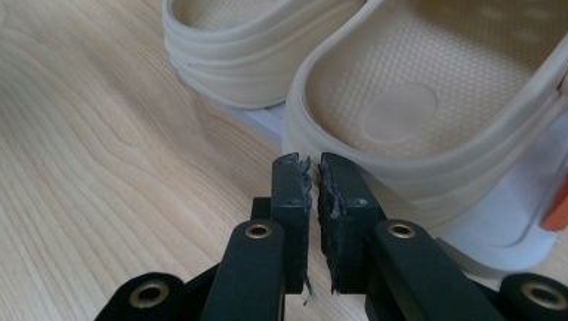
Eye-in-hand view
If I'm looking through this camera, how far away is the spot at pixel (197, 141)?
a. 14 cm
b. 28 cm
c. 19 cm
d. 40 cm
c
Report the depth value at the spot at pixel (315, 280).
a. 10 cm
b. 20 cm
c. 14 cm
c
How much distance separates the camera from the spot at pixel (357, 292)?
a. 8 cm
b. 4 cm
a
